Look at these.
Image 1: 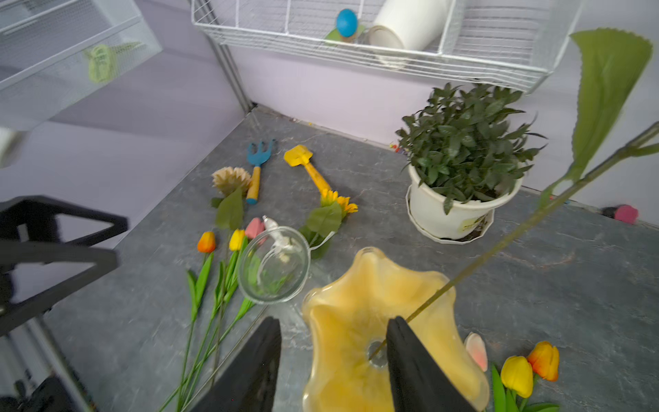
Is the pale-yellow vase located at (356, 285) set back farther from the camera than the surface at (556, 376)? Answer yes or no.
No.
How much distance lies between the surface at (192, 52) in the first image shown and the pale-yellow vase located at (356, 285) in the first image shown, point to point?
Looks like 746 millimeters.
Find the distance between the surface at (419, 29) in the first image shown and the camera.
Approximately 280 millimeters.
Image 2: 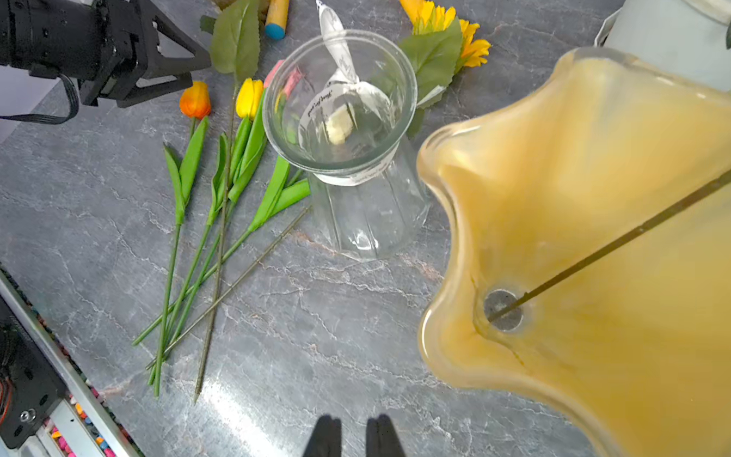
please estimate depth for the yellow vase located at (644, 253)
It's 181 millimeters away.
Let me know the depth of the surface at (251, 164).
Estimated at 407 millimeters.
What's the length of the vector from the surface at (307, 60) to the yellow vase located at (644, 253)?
208 millimeters
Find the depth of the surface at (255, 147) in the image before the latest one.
That's 694 millimeters.
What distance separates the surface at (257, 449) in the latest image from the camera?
Roughly 332 millimeters from the viewpoint.
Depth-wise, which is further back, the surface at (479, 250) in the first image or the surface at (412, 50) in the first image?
I'd go with the surface at (479, 250) in the first image.
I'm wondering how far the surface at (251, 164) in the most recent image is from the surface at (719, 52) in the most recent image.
Just about 403 millimeters.
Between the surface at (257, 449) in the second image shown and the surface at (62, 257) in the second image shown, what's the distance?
Best guess: 321 millimeters.
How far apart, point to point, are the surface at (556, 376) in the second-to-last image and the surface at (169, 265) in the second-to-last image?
My estimate is 708 millimeters.
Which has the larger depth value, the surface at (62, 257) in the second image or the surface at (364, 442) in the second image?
Looks like the surface at (62, 257) in the second image.
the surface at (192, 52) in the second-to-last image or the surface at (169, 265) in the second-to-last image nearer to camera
The closer one is the surface at (169, 265) in the second-to-last image.
